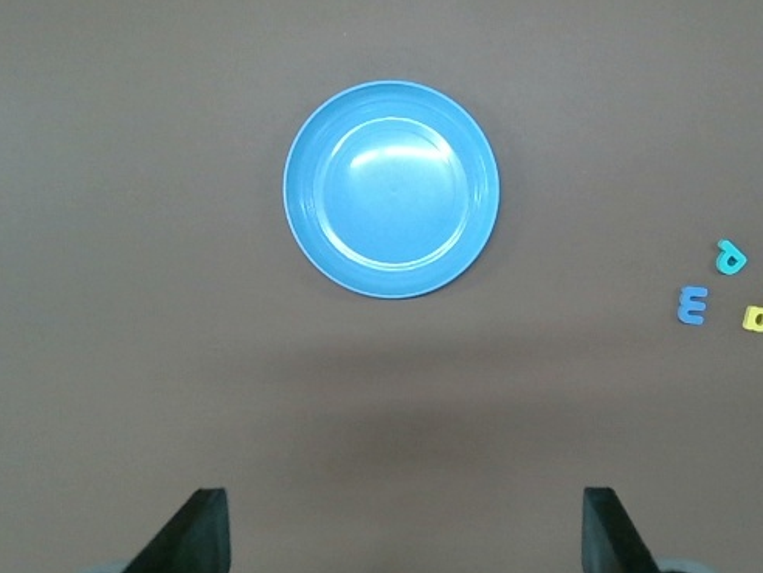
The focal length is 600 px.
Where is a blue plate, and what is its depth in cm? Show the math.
Location: (390, 190)
Edge pixels: (391, 81), (391, 297)
Size in pixels = 297 - 81 = 216 px
Actual size ≈ 19.7 cm
Distance from the camera = focal length · actual size / size in pixels = 600 · 19.7 / 216 = 54.7 cm
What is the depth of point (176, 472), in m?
0.600
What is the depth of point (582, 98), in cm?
56.5
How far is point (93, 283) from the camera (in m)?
0.579
